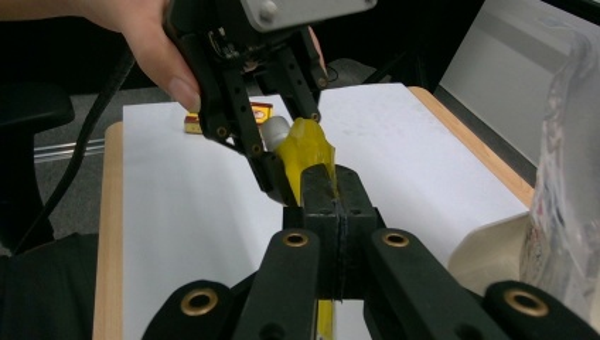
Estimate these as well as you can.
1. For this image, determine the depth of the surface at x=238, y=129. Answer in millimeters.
It's about 171 millimeters away.
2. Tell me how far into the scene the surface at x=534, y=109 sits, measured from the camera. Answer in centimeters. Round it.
129 centimeters or so.
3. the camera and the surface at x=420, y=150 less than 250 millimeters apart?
no
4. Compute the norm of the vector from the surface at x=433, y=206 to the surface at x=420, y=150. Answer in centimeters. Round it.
Approximately 11 centimeters.
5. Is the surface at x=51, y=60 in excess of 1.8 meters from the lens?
no
